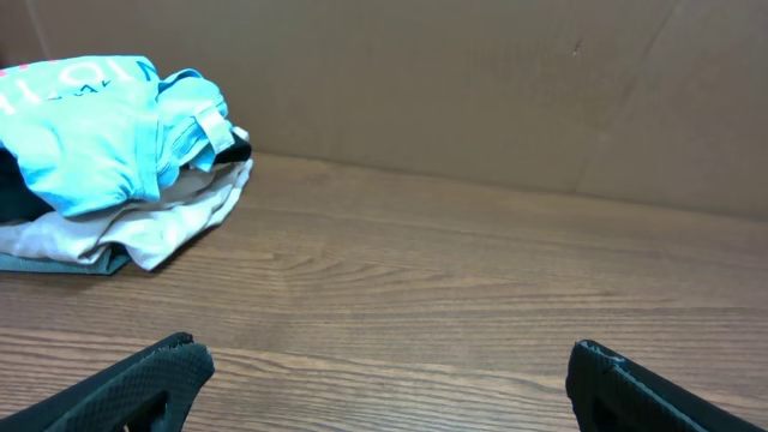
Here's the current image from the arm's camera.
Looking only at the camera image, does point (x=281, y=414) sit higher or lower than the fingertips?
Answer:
lower
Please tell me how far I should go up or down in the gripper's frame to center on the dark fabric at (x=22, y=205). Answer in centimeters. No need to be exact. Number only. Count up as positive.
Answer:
-5
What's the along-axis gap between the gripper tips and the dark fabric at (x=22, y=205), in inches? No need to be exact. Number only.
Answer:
8
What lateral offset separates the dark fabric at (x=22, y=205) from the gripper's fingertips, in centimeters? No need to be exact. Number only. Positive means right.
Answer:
-27
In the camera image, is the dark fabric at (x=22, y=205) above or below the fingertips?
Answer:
above
